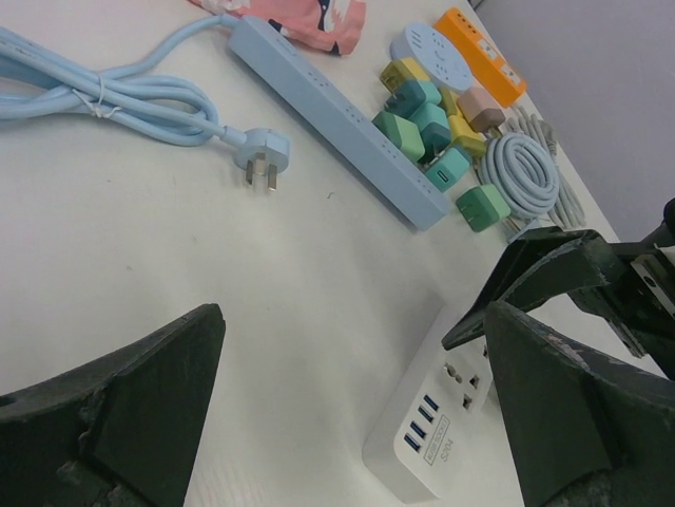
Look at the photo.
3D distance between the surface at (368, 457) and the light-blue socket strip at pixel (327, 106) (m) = 0.261
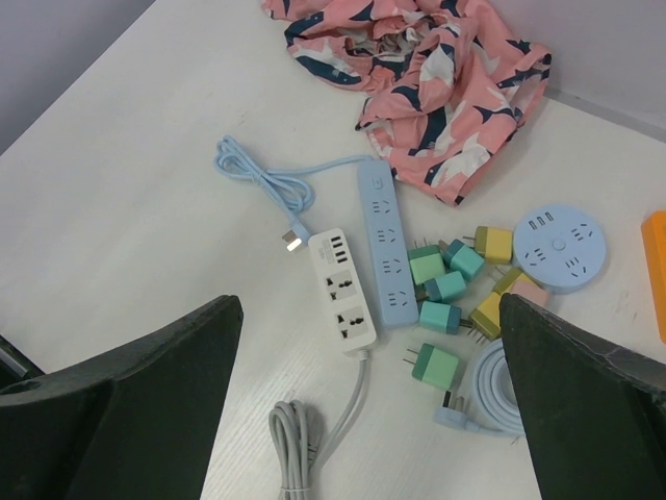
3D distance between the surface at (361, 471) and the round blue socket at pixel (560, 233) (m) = 0.363
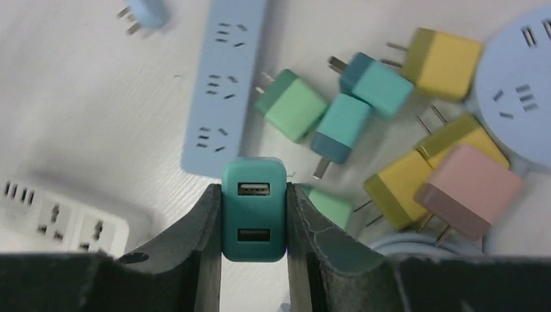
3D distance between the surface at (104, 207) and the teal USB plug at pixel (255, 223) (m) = 0.248
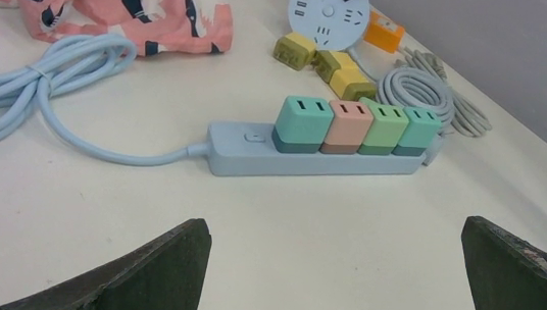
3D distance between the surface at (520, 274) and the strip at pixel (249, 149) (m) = 0.302
